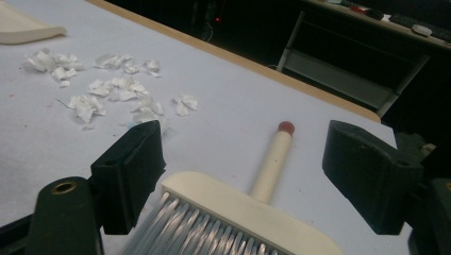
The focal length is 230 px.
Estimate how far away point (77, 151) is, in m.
0.22
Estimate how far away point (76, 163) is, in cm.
21.3
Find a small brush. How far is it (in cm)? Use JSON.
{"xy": [207, 220], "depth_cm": 18.5}
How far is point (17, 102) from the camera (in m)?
0.25
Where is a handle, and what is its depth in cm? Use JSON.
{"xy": [267, 180], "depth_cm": 23.9}
